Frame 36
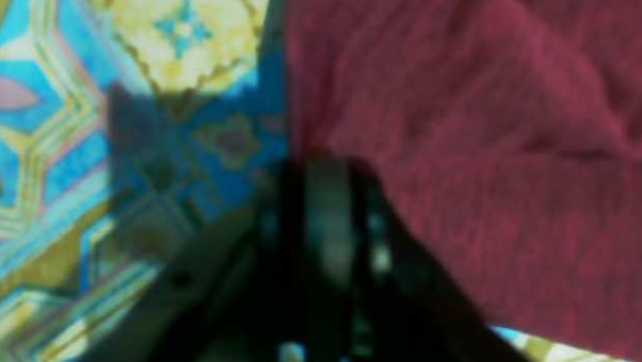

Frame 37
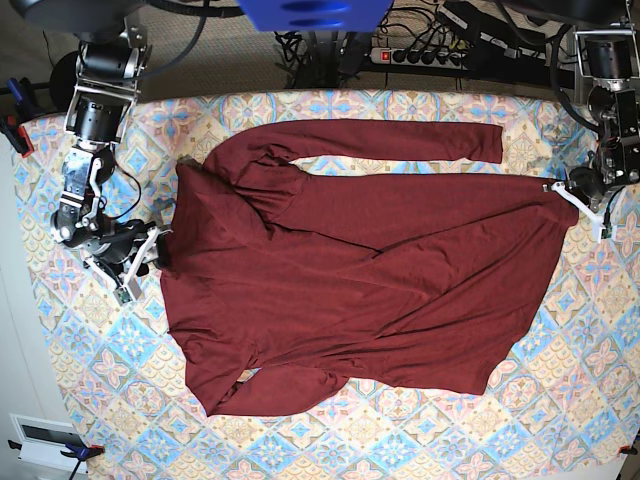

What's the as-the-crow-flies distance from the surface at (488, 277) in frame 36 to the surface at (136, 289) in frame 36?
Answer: 8.6 cm
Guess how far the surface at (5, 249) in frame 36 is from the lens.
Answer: 14.0 cm
